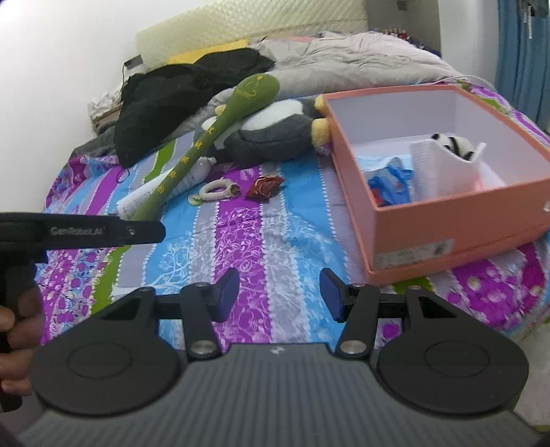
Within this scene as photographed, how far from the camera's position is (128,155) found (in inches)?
26.34

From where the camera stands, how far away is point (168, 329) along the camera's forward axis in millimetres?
280

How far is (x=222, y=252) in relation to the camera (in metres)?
0.368

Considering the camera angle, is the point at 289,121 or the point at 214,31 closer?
the point at 289,121

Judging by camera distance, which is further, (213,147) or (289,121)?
(213,147)

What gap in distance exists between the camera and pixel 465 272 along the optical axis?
9.75 inches

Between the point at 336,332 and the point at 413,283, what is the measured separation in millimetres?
107

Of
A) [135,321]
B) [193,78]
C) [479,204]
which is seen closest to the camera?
[135,321]

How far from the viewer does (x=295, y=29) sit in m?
1.579

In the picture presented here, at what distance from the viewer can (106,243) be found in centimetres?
13.6

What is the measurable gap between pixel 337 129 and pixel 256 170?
210mm

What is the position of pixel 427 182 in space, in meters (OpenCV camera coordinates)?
(0.196, -0.040, 0.296)

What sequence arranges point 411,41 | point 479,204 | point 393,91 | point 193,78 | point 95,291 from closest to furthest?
point 479,204
point 95,291
point 393,91
point 193,78
point 411,41

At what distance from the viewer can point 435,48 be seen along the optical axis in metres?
1.385

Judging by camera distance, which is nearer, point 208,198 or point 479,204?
point 479,204

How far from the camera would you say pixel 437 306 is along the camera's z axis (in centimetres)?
7.1

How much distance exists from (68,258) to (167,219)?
0.938 ft

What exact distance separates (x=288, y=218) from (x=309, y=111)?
24.5 centimetres

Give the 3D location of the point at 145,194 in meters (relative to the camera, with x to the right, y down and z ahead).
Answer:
(-0.269, -0.035, 0.466)

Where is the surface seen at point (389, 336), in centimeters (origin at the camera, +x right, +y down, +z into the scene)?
(10.9, 12.3, 21.5)

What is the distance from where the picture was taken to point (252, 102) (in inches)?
18.68

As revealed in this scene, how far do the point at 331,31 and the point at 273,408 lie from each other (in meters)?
2.159
